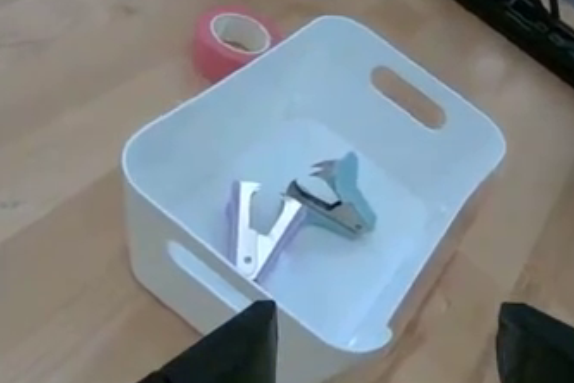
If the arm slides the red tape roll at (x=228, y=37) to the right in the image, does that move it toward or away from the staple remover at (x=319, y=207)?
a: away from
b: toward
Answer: b
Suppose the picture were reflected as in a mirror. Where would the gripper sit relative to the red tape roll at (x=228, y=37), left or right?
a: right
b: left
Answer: b
